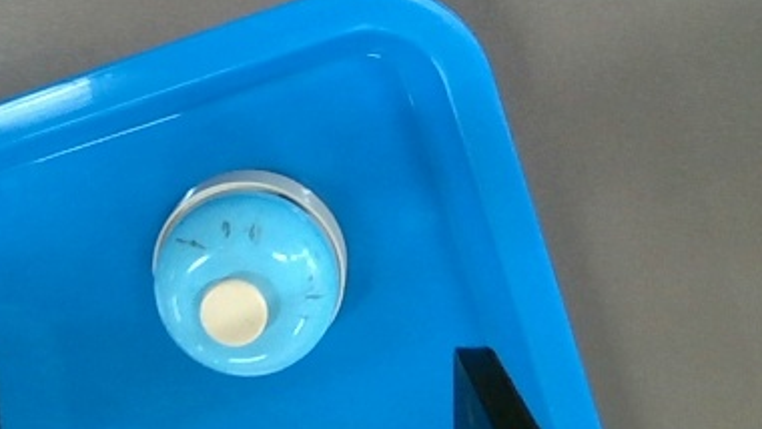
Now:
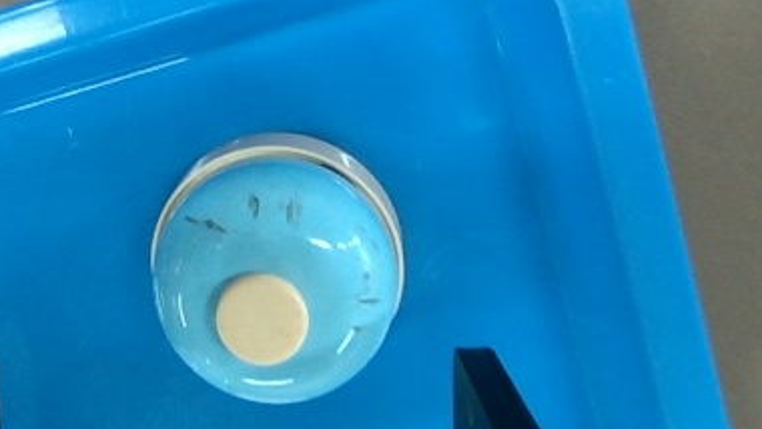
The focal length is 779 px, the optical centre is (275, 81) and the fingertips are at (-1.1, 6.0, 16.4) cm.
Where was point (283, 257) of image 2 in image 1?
[249, 267]
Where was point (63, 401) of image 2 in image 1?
[84, 383]
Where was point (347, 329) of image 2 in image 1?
[298, 318]
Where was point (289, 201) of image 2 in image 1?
[252, 225]
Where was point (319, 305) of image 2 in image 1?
[275, 302]
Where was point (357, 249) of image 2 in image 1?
[306, 258]
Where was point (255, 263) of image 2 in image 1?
[228, 272]
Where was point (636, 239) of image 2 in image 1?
[506, 244]
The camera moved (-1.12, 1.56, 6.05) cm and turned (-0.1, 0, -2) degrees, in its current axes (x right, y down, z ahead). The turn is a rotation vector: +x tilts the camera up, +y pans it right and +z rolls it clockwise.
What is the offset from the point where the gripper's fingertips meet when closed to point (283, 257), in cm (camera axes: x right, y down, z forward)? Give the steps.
Same point in image 1: (249, 267)
Lens distortion: small
Without the rotation = (249, 267) rotated by (0.1, 0, 2) degrees = (243, 265)
Parallax in x = 243 − 283 = -40 px
Pixels from centre = 243 − 275 = -32 px
Depth = (focal length × move right − pixels from centre × move ahead) / parallax = (779 × (-1.12) − (-32) × 6.05) / (-40) = (-872.48 − (-193.6)) / (-40) = -678.88 / (-40) = 17.0 cm
Right of the camera = (x − centre x) × depth / focal length = (283 − 275) × 17.0 / 779 = 0.2 cm
Down from the camera = (y − centre y) × depth / focal length = (257 − 81) × 17.0 / 779 = 3.8 cm
From the fingertips = (right, down, depth) − fingertips = (0.2, 3.8, 17.0) − (-1.1, 6.0, 16.4) = (1.3, -2.2, 0.6) cm
Between the fingers? no
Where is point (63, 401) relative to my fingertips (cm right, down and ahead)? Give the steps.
Same point in image 1: (84, 383)
Lens distortion: small
Without the rotation = (84, 383) rotated by (0.1, 0, 2) degrees = (74, 375)
Parallax in y = 375 − 401 = -26 px
Pixels from centre = 375 − 81 = 294 px
Depth = (focal length × move down − pixels from centre × move ahead) / parallax = (779 × 1.56 − 294 × 6.05) / (-26) = (1215.24 − 1778.7) / (-26) = -563.46 / (-26) = 21.7 cm
Right of the camera = (x − centre x) × depth / focal length = (63 − 275) × 21.7 / 779 = -5.9 cm
Down from the camera = (y − centre y) × depth / focal length = (401 − 81) × 21.7 / 779 = 8.9 cm
From the fingertips = (right, down, depth) − fingertips = (-5.9, 8.9, 21.7) − (-1.1, 6.0, 16.4) = (-4.8, 2.9, 5.3) cm
Between the fingers? no
